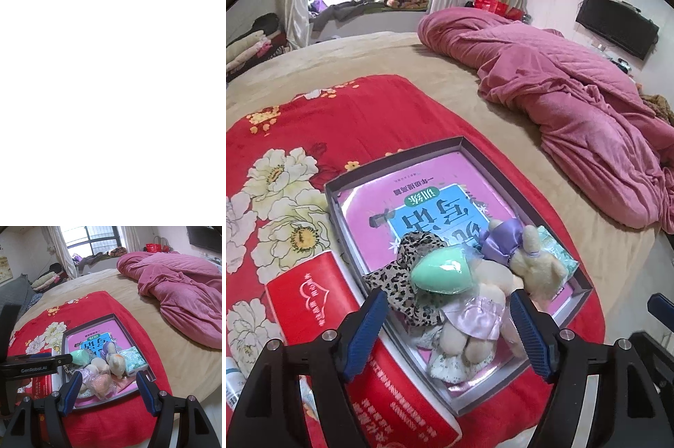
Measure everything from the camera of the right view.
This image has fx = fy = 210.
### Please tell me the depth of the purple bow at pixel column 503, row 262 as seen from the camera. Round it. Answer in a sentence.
From the lens, the purple bow at pixel column 503, row 262 is about 21 centimetres away.

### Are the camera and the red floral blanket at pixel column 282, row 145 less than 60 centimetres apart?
yes

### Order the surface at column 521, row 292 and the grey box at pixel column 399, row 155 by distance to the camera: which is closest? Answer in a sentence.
Of the surface at column 521, row 292 and the grey box at pixel column 399, row 155, the lower depth value goes to the surface at column 521, row 292.

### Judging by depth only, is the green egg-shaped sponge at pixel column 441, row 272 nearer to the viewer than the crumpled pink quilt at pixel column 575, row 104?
yes

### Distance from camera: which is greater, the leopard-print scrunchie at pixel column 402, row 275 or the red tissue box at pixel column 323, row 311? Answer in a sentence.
As for the leopard-print scrunchie at pixel column 402, row 275 and the red tissue box at pixel column 323, row 311, the farther away is the leopard-print scrunchie.

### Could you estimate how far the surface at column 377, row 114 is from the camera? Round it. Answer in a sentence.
The surface at column 377, row 114 is at a depth of 37 centimetres.

